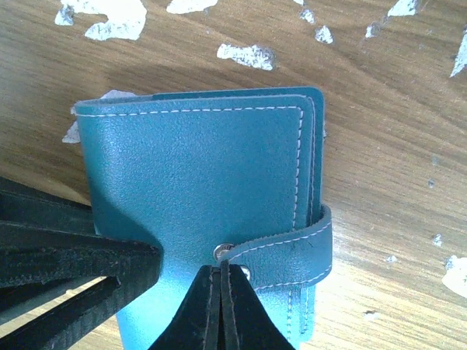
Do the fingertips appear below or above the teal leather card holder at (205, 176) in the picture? below
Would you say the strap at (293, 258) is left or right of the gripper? right
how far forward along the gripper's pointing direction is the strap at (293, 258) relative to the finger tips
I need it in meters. roughly 0.005 m
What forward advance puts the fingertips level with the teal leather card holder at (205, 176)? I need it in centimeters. roughly 1.4 cm
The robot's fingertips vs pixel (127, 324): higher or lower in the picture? higher
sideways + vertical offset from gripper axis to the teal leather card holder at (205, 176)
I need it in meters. left 0.005 m / up 0.030 m
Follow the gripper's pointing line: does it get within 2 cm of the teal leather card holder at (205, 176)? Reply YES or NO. NO
